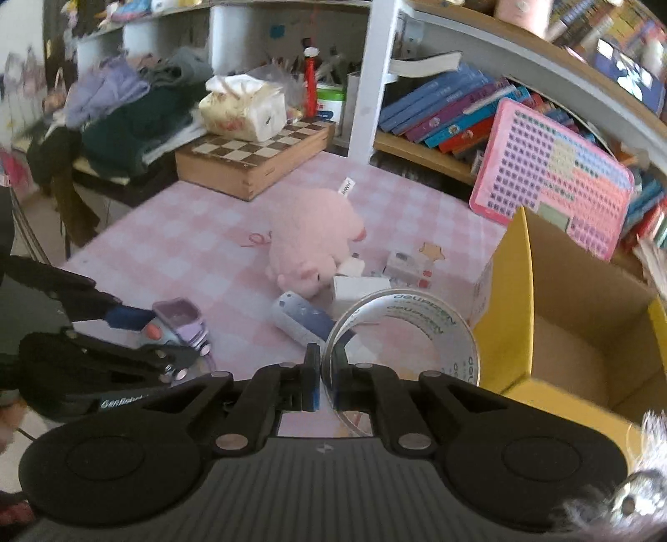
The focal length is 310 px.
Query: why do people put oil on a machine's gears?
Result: oil cuts down friction so the gears wear less and run smoothly.
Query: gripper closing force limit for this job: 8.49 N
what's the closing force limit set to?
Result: 8.49 N
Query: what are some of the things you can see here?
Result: a pink plush toy, a roll of tape, a box, books, tissues and clothes
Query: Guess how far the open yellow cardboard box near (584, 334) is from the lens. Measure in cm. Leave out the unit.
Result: 29.4
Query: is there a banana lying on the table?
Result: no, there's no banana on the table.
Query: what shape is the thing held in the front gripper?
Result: a round ring
